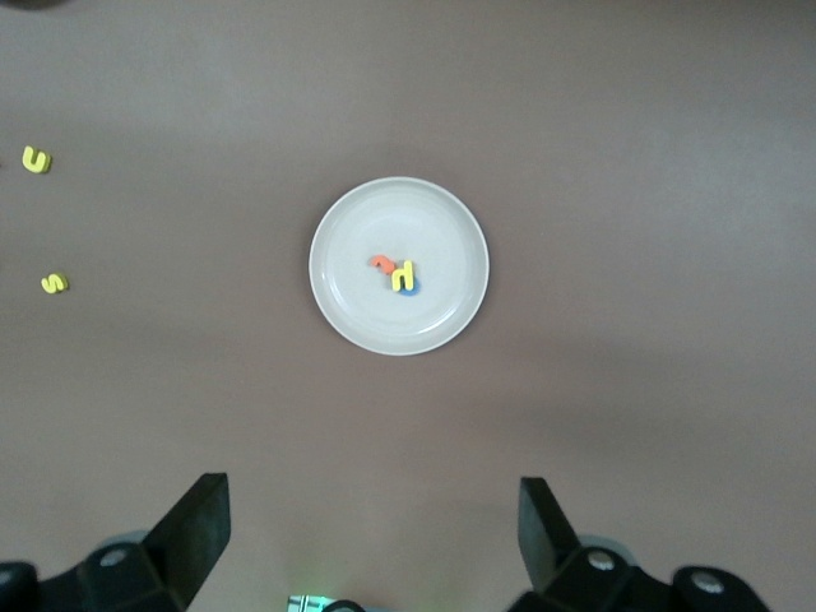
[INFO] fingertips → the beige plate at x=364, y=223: 420 mm.
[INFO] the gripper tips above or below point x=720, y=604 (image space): Above.
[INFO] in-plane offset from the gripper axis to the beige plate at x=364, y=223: 38 mm to the left, then 108 mm up.
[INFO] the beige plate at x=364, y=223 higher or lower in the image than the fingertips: Higher.
